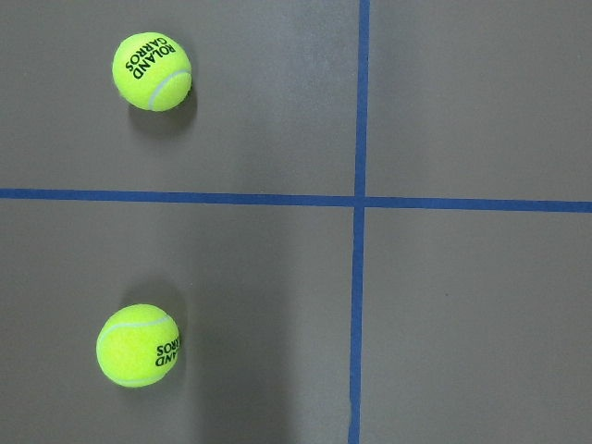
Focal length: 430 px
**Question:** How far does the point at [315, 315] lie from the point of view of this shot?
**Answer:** Approximately 0.400 m

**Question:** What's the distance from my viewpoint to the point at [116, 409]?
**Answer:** Approximately 0.404 m

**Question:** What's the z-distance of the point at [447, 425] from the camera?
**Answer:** Approximately 0.385 m

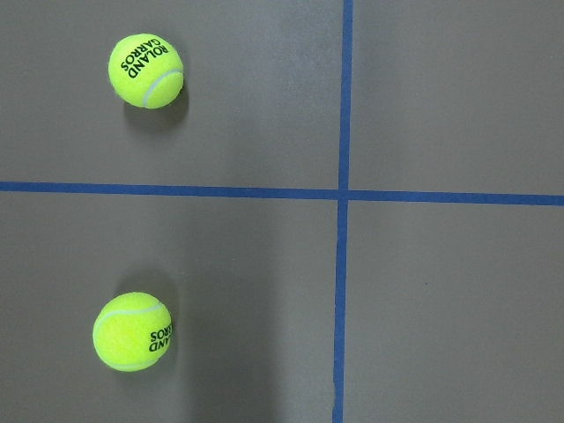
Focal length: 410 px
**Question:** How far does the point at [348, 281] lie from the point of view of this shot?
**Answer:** Approximately 0.400 m

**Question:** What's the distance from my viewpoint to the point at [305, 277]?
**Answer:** Approximately 0.402 m

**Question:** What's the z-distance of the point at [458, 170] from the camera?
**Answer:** Approximately 0.403 m

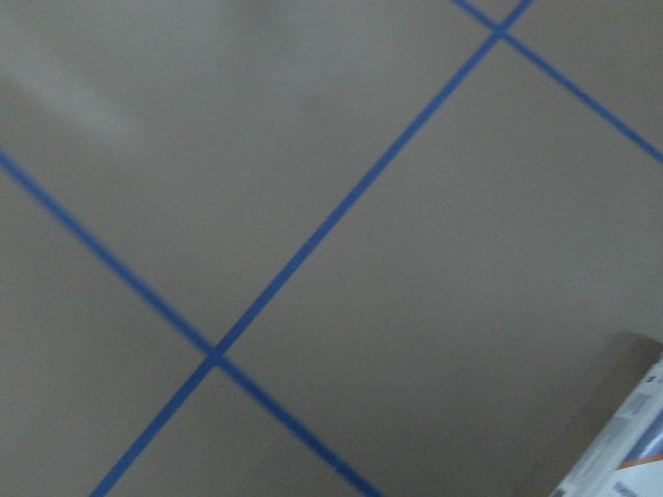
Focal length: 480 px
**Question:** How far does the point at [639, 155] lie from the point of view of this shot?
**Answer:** Approximately 0.449 m

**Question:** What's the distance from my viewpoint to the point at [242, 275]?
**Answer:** Approximately 0.377 m

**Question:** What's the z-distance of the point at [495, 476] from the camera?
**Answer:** Approximately 0.365 m

